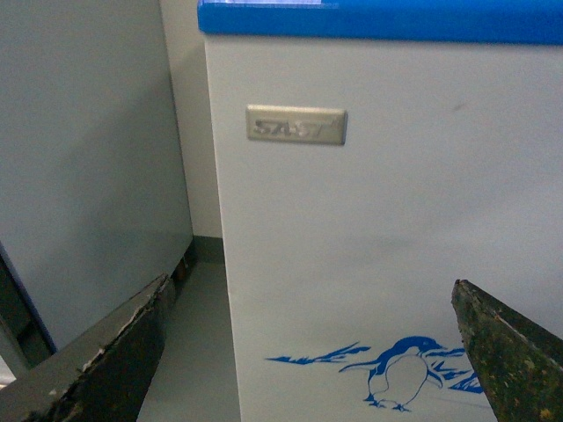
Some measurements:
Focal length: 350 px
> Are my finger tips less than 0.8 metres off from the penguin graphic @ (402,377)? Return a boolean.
True
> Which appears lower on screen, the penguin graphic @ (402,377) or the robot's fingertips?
The penguin graphic @ (402,377)
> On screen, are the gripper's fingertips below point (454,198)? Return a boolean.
True
